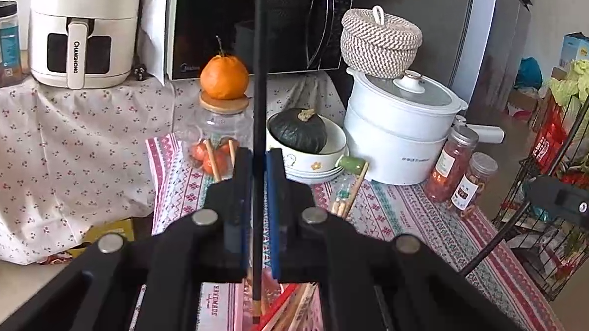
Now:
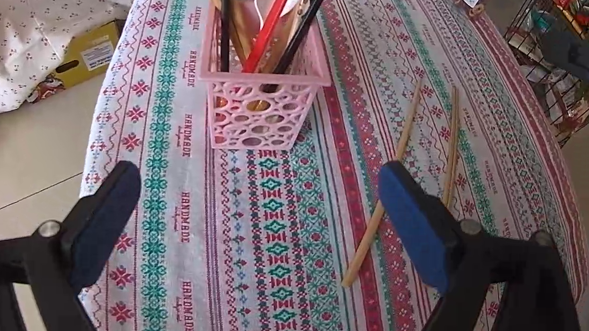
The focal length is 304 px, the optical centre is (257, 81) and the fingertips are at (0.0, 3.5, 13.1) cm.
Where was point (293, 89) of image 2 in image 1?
out of view
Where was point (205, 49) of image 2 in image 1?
[238, 312]
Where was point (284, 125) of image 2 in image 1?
out of view
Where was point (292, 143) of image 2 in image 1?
out of view
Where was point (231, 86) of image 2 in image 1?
out of view
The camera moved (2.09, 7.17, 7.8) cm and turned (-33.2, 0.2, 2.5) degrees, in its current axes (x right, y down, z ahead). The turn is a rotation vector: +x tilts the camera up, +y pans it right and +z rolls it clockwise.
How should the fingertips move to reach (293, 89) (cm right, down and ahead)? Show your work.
Match in image 1: out of view, so can't triangulate
Depth ≈ 18.5 cm
Right of the camera = (x - centre x) × depth / focal length = (293 - 257) × 18.5 / 304 = 2.2 cm
Down from the camera = (y - centre y) × depth / focal length = (89 - 81) × 18.5 / 304 = 0.5 cm
From the fingertips = (right, down, depth) - fingertips = (2.2, 0.5, 18.5) - (0.0, 3.5, 13.1) = (2.2, -3.0, 5.4) cm
Is that point where the fingertips would close? no
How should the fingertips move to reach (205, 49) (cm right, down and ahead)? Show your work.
Match in image 1: (238, 312)
Lens distortion: too large to triangulate
Depth ≈ 18.0 cm
Right of the camera = (x - centre x) × depth / focal length = (205 - 257) × 18.0 / 304 = -3.1 cm
Down from the camera = (y - centre y) × depth / focal length = (49 - 81) × 18.0 / 304 = -1.9 cm
From the fingertips = (right, down, depth) - fingertips = (-3.1, -1.9, 18.0) - (0.0, 3.5, 13.1) = (-3.1, -5.4, 4.9) cm
Is that point where the fingertips would close? no
